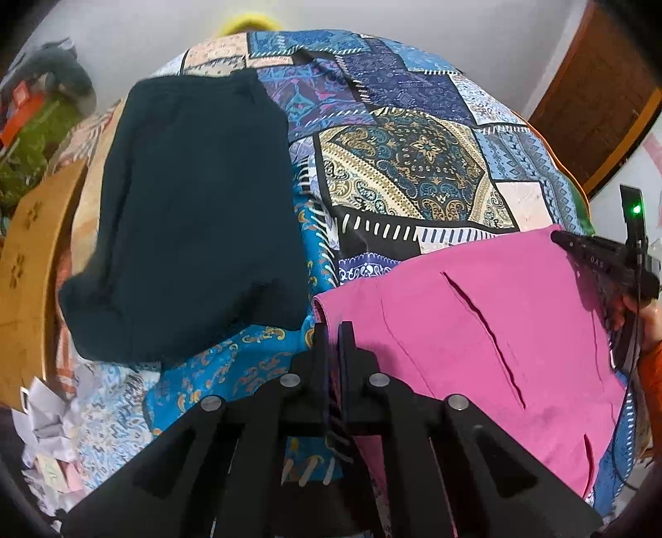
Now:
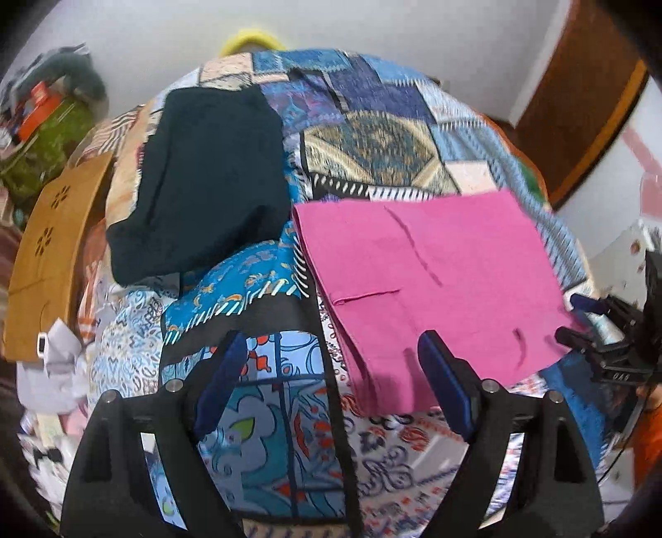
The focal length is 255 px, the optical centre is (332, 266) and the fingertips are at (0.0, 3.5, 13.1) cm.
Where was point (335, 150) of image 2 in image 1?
[367, 167]
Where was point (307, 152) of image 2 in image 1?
[328, 171]
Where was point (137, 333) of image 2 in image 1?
[118, 421]
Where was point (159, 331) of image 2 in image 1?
[143, 421]
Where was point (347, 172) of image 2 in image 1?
[387, 205]
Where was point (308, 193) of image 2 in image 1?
[332, 244]
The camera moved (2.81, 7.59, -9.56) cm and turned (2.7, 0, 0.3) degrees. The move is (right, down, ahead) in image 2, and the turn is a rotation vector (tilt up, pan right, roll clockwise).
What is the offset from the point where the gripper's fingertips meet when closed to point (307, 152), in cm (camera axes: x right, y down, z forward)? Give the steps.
In image 1: (328, 171)
Lens distortion: too large to triangulate
Estimated depth ≈ 30.4 cm
Right of the camera ≈ -3.2 cm
Down from the camera ≈ -14.6 cm
Offset = (right, down, depth) - fingertips = (-3.2, -14.6, 30.4) - (0.0, 3.5, 13.1) = (-3.2, -18.1, 17.3) cm
Between the fingers? no
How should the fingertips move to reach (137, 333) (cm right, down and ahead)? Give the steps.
In image 1: (118, 421)
Lens distortion: too large to triangulate
Estimated depth ≈ 23.0 cm
Right of the camera ≈ -23.2 cm
Down from the camera ≈ 8.0 cm
Offset = (right, down, depth) - fingertips = (-23.2, 8.0, 23.0) - (0.0, 3.5, 13.1) = (-23.2, 4.5, 9.9) cm
Between the fingers? no
